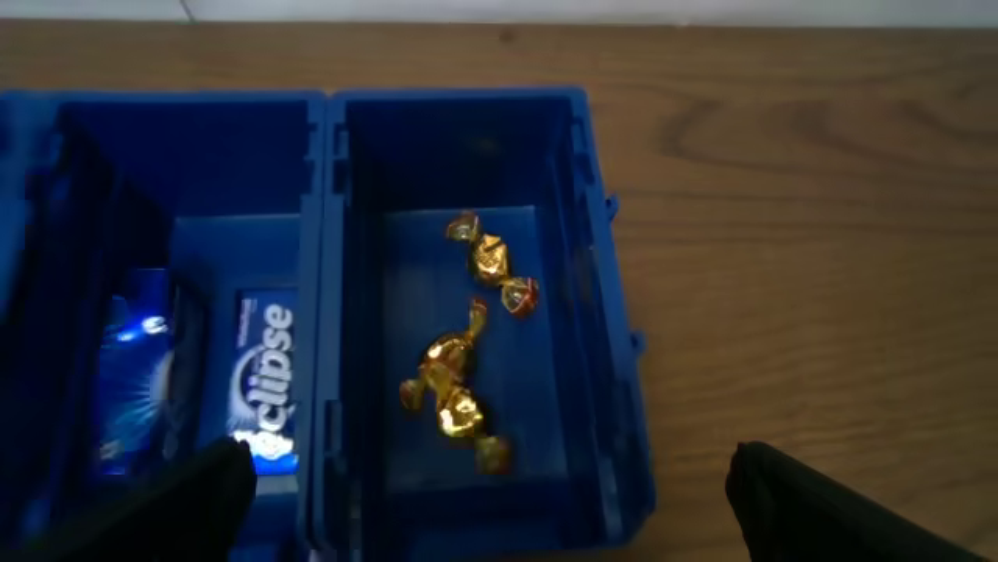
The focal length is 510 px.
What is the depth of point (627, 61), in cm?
32.5
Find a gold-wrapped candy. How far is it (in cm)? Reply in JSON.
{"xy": [490, 267], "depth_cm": 24.3}
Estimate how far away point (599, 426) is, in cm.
18.0
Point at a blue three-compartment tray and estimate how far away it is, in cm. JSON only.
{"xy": [283, 195], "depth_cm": 23.8}
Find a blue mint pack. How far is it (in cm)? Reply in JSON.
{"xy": [261, 408], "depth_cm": 19.3}
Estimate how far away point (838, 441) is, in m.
0.244
